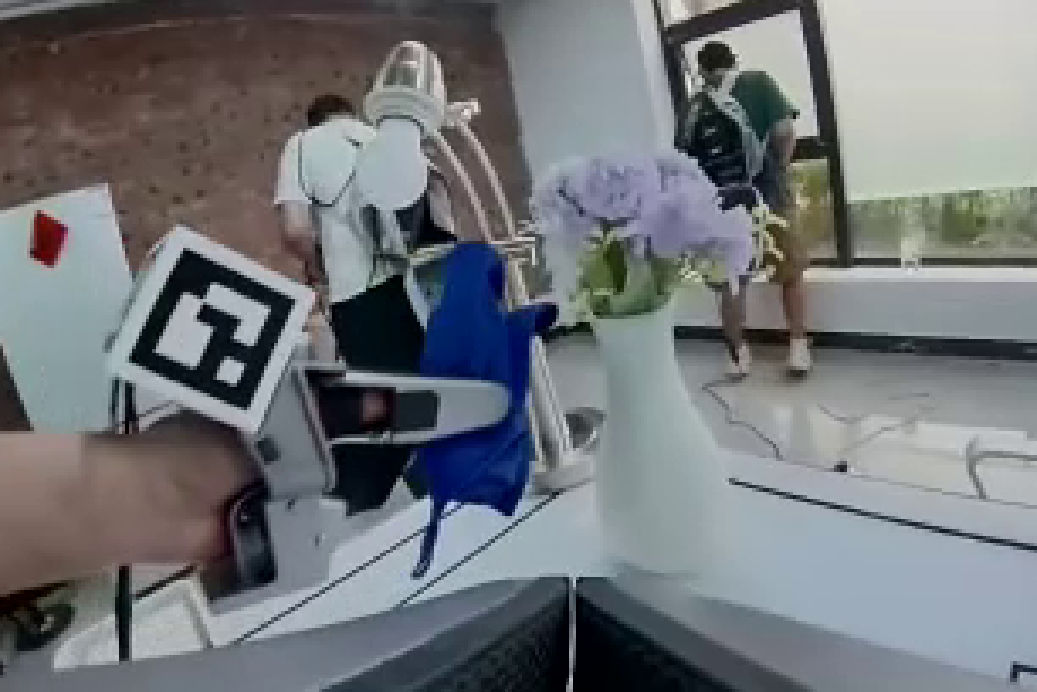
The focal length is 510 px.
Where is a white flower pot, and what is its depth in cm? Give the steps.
Position in the image: (662, 463)
Opposite edges: (597, 450), (708, 434)
Size in the image = sqrt((708 - 597)**2 + (450 - 434)**2) = 112 px
True size ~ 8.0 cm
Distance from the camera = focal length * true size / size in the image = 510 * 8.0 / 112 = 36.4 cm
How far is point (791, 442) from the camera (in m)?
1.93
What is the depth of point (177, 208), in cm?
205.4
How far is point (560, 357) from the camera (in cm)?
331.3
